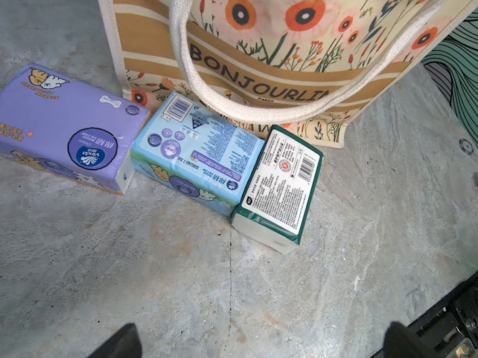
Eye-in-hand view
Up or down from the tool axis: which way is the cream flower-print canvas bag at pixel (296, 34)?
Up.
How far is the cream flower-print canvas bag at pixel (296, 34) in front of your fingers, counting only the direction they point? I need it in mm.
200 mm.
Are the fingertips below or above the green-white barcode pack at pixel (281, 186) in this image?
Below.
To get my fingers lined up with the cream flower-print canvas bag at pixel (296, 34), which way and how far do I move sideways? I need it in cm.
Right 3 cm.
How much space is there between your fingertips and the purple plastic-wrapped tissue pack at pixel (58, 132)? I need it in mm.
295 mm.
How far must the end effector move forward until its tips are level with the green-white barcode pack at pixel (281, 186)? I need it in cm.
23 cm.
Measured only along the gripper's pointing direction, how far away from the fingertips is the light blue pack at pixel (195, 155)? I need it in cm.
22 cm.
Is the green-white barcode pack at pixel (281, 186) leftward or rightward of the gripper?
Right.
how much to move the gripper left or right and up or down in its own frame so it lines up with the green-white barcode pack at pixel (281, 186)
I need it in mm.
Right 25 mm, down 58 mm.
